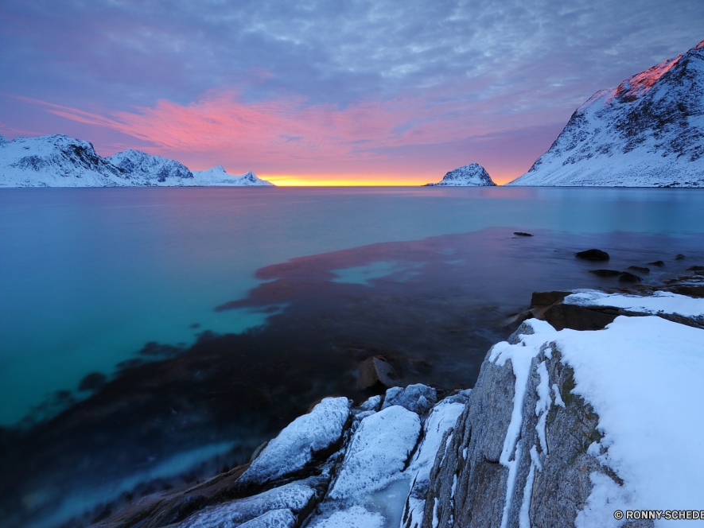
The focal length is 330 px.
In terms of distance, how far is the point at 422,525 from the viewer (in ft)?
12.5

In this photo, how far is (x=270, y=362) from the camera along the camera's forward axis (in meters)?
9.25

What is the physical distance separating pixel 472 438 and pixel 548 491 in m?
1.27

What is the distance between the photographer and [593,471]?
247cm

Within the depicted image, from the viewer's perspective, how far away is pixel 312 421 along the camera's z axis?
5.79 meters

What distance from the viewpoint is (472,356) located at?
9.53 metres

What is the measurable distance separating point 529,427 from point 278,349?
25.5 feet

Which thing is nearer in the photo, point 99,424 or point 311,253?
point 99,424

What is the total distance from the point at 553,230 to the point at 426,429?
34363 millimetres

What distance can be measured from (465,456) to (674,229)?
138 feet

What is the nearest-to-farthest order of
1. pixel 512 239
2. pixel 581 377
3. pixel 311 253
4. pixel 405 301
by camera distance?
pixel 581 377
pixel 405 301
pixel 311 253
pixel 512 239

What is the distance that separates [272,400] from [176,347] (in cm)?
432

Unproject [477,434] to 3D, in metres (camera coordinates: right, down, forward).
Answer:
(1.46, 2.02, 3.90)

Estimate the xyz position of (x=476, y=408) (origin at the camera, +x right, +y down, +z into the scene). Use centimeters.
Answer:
(159, 188, 429)

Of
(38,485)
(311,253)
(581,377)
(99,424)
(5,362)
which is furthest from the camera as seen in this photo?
(311,253)

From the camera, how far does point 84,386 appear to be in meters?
8.14

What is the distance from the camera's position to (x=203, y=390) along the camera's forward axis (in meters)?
8.00

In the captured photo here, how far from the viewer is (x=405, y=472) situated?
4829mm

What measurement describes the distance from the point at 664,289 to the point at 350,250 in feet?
54.3

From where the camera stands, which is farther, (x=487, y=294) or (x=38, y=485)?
(x=487, y=294)

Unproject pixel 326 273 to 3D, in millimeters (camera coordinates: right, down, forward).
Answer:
(-1429, 603, 17752)

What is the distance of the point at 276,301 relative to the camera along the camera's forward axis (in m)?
13.6

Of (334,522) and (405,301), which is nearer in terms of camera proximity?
(334,522)
